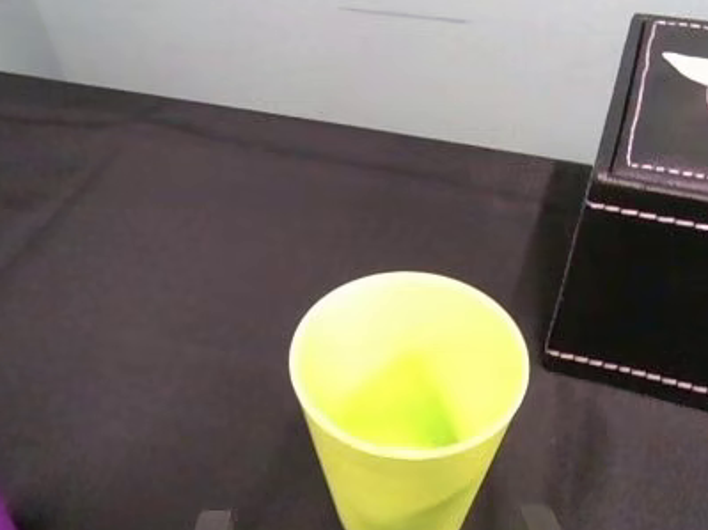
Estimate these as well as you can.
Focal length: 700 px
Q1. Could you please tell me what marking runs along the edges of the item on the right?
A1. Pale dashed stitching

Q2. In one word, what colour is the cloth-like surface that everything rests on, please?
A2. Black

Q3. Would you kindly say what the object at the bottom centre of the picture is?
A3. It is an open, empty-looking cup.

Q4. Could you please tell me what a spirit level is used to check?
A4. Whether a surface is level

Q5. I need the actual distance from the yellow-green cup located at (x=410, y=410) to pixel (x=598, y=390), not the on-screen one. Measure in mm. Tell me briefly.
A5. roughly 86mm

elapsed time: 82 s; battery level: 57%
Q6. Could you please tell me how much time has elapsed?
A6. The elapsed time is 82 seconds.

